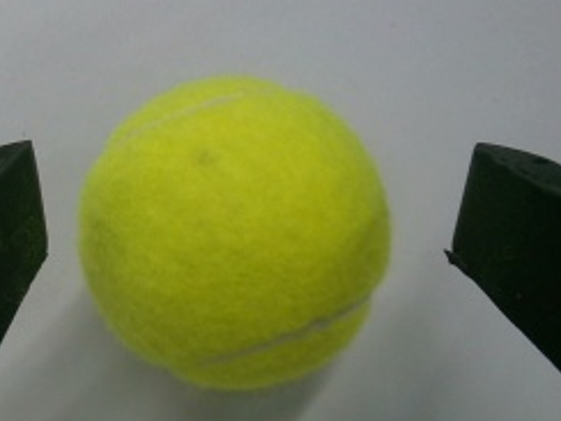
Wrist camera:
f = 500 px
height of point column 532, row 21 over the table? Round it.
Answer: approx. 0.00 m
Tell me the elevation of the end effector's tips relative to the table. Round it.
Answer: approx. 0.04 m
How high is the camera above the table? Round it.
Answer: approx. 0.14 m
